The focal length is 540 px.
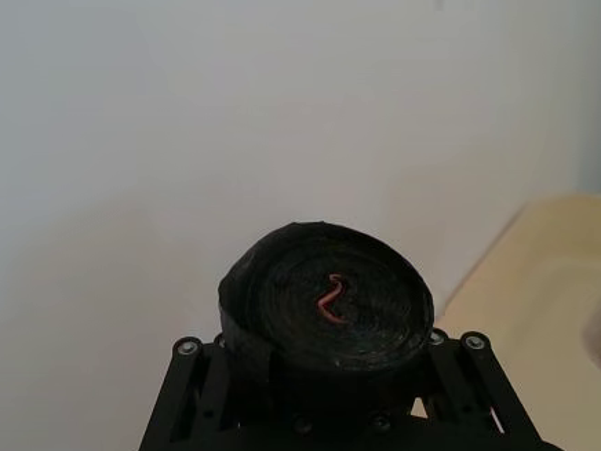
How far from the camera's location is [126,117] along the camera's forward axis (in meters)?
0.224

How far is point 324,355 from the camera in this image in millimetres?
116

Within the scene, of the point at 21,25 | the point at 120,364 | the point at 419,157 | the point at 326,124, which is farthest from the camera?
the point at 419,157

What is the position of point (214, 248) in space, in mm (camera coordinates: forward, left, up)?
(267, 42, -12)

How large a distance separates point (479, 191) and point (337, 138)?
0.762 ft

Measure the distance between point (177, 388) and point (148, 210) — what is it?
117mm

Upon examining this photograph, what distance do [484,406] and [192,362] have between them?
0.250 ft

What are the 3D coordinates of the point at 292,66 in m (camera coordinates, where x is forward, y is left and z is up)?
(0.297, 0.004, 0.085)

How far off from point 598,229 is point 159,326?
47.9 centimetres

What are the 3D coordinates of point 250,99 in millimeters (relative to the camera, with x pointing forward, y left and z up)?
(276, 25, 63)

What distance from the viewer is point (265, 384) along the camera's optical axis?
0.400 ft

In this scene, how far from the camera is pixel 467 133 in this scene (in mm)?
476

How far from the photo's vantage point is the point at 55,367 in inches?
8.19

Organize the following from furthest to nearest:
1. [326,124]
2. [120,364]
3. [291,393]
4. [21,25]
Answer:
[326,124] > [120,364] > [21,25] > [291,393]

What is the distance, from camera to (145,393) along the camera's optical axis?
244 mm

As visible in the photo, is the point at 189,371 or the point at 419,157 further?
the point at 419,157

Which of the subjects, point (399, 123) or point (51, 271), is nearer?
point (51, 271)

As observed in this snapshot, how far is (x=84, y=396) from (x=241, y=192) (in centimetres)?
12.0

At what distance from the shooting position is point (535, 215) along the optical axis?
55.2 cm

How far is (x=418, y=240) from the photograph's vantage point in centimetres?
43.9

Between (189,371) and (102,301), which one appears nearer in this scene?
(189,371)

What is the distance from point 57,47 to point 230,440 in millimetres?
157

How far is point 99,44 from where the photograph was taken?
0.211 meters
